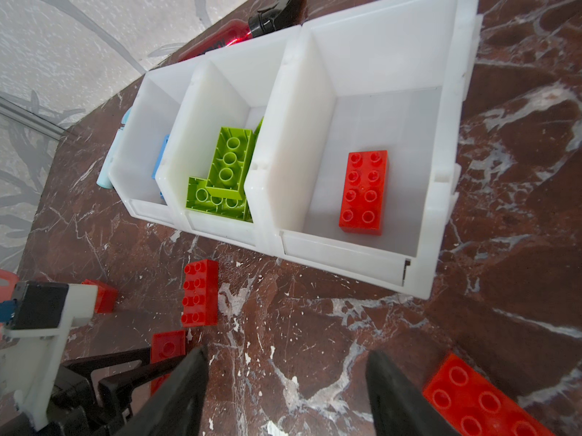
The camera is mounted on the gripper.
Sideways distance, fingertips to the loose red brick located at (480, 400) (m)?
Right by 0.110 m
is it lined up with the single red brick located at (364, 191) within 0.04 m or not
No
Where is the loose red brick located at (480, 400) vertically relative to where my hand is pointing, in the wrist camera image (m)?
Down by 0.056 m
By how much should the gripper move forward to bring its tips level with the loose red brick located at (480, 400) (m)?
0.016 m
